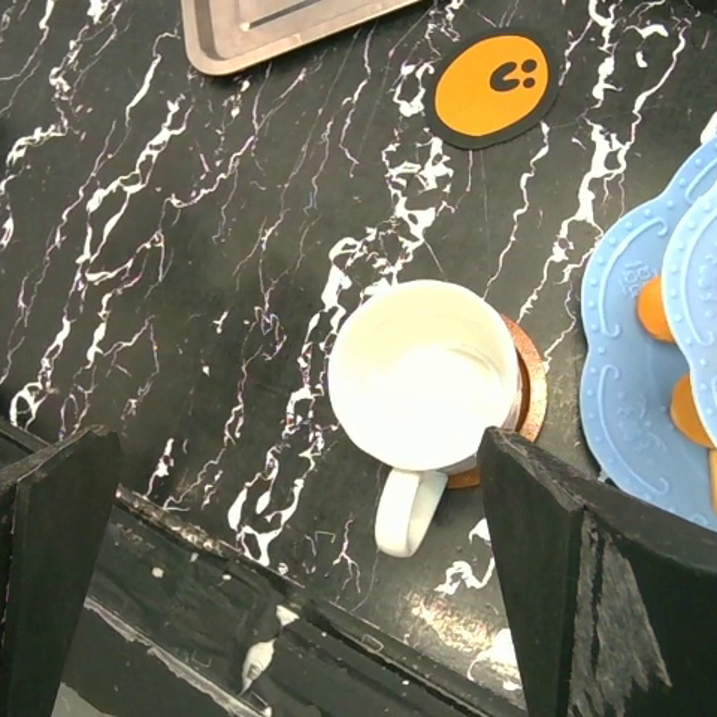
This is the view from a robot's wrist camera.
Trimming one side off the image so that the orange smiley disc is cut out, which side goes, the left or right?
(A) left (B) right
(B) right
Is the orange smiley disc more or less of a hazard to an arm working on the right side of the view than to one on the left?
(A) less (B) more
(B) more
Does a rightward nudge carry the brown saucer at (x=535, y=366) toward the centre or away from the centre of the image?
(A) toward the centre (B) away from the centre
(B) away from the centre
